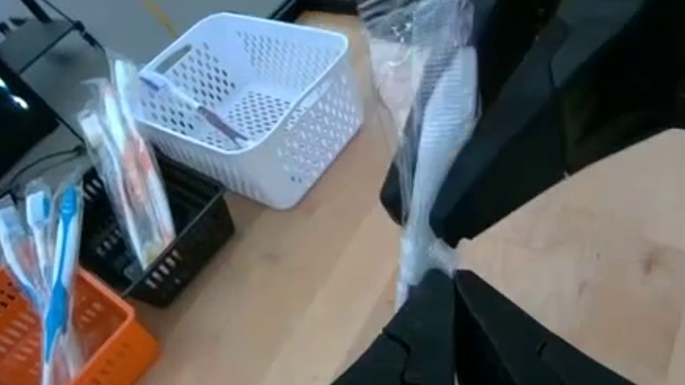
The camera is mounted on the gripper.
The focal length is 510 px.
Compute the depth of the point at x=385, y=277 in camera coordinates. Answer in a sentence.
In camera coordinates, the point at x=385, y=277 has a depth of 37.5 centimeters.

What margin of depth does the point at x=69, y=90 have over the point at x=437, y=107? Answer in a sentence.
The depth gap between the point at x=437, y=107 and the farther point at x=69, y=90 is 249.3 centimeters.

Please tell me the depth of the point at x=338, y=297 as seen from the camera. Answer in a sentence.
From the viewpoint of this photo, the point at x=338, y=297 is 37.8 centimeters away.

